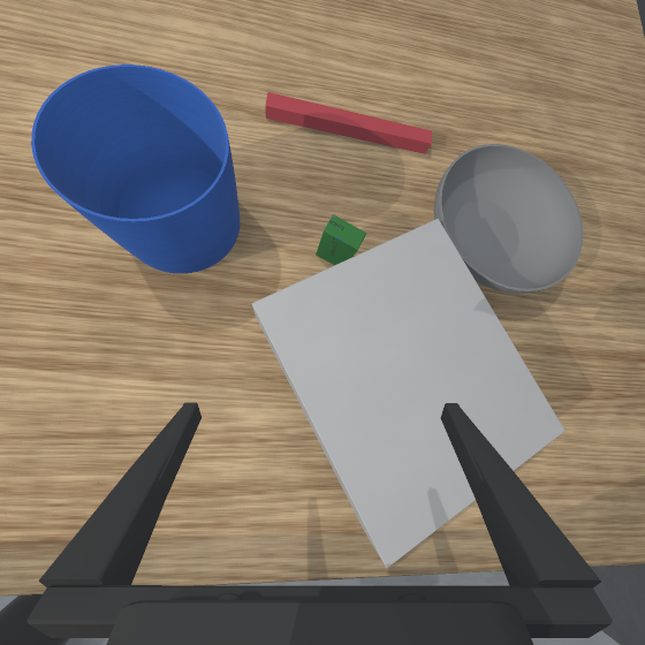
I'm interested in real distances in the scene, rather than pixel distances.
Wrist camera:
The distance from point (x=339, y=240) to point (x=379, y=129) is 17.3 cm.
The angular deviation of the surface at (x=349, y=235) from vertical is 89 degrees.
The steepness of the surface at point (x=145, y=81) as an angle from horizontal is 90 degrees.
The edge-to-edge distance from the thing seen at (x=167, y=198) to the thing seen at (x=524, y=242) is 19.8 cm.
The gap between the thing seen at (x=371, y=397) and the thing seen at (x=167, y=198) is 6.4 cm.
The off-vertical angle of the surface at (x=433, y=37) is 90 degrees.
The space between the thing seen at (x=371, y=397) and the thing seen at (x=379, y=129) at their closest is 12.2 cm.
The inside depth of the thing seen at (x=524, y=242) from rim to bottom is 4.0 cm.
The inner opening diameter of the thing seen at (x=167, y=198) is 11.7 cm.
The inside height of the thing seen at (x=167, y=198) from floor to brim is 9.6 cm.
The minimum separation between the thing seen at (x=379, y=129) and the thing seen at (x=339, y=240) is 13.8 cm.
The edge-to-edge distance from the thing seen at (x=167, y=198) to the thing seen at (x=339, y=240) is 7.9 cm.
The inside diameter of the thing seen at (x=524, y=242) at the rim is 16.5 cm.
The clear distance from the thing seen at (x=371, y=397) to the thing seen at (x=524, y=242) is 0.7 cm.
